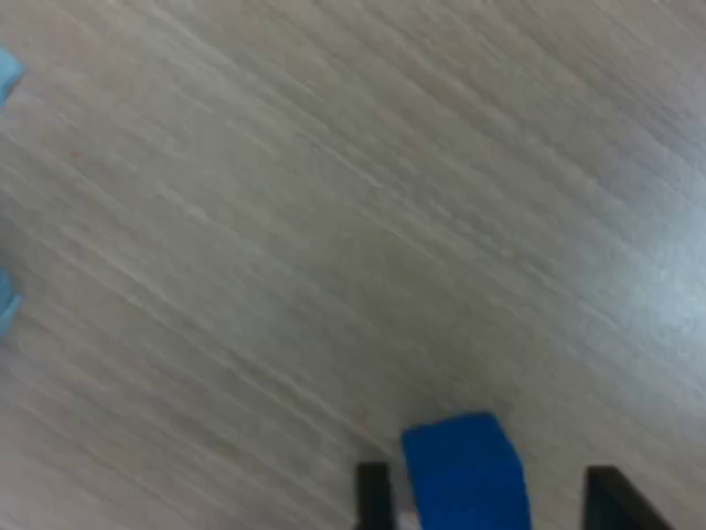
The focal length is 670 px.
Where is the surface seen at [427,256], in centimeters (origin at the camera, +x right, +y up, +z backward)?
(1.9, 0.3, -17.0)

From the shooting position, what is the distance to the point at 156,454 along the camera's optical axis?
0.176m

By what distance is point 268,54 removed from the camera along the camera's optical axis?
15.8 cm

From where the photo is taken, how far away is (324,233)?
0.167 metres

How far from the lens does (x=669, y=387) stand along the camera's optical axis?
0.593 ft

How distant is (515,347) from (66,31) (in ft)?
0.433

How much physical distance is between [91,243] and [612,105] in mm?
130

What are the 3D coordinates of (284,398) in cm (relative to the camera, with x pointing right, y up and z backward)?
(-1.8, -3.4, -17.5)

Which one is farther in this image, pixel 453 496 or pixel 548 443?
pixel 548 443

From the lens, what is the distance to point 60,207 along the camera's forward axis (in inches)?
6.37

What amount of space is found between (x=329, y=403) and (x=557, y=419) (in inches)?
2.40

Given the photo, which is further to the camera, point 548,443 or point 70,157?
point 548,443

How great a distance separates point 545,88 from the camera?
0.163 m

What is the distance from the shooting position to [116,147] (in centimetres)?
16.0

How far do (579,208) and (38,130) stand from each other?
131 mm

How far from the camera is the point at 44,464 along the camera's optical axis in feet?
0.572

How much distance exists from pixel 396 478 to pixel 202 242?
8.1cm

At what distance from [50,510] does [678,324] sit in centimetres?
17.0

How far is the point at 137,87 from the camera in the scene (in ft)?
0.516

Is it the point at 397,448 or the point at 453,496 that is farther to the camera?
the point at 397,448

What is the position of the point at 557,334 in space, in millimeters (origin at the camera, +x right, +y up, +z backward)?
(53, -17, -176)
